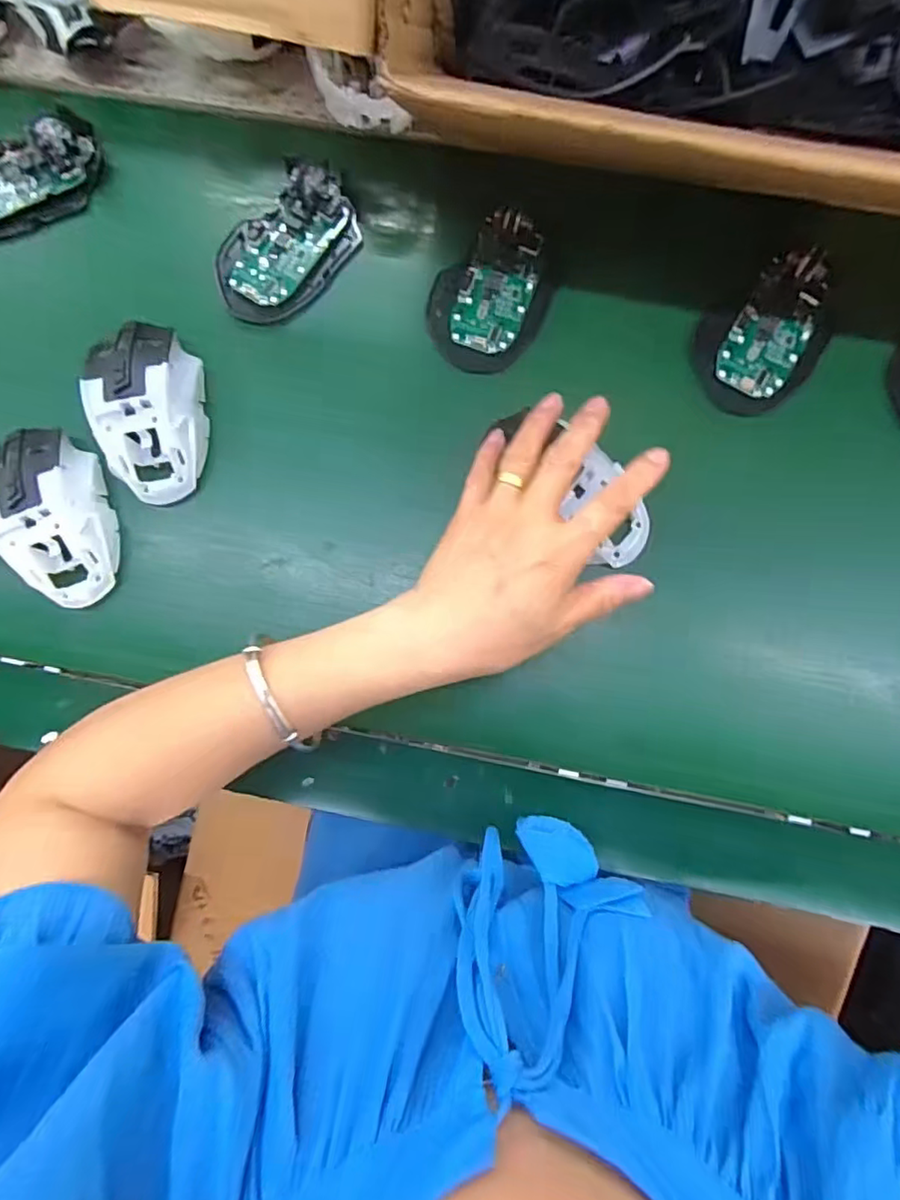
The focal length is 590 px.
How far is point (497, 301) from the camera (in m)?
0.37
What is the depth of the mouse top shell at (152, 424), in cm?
37.2
